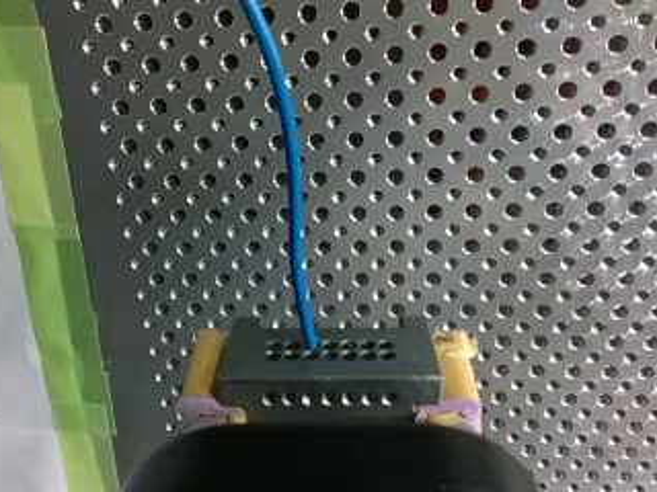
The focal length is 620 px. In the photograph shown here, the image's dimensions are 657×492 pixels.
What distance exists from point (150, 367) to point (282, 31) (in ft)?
0.724

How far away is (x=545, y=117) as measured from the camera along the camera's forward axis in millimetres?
296

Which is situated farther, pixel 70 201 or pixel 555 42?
pixel 70 201

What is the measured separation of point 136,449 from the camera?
0.417m

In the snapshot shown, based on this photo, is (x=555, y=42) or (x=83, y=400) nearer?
(x=555, y=42)

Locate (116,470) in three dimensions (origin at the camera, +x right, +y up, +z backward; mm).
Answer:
(-148, -157, -427)

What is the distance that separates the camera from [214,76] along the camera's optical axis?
0.997 ft

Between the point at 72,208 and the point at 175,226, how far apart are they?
5.8 cm

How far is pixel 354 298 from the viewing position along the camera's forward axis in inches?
13.89

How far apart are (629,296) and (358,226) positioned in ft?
0.495

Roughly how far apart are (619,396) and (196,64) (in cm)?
29.9

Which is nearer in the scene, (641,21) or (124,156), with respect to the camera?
(641,21)

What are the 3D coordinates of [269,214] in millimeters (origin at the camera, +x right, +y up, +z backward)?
(-32, 17, -336)

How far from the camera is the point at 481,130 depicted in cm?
30.7

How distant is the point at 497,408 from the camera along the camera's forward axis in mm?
374

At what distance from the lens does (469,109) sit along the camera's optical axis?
0.979 ft

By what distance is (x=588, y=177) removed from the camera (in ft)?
0.999
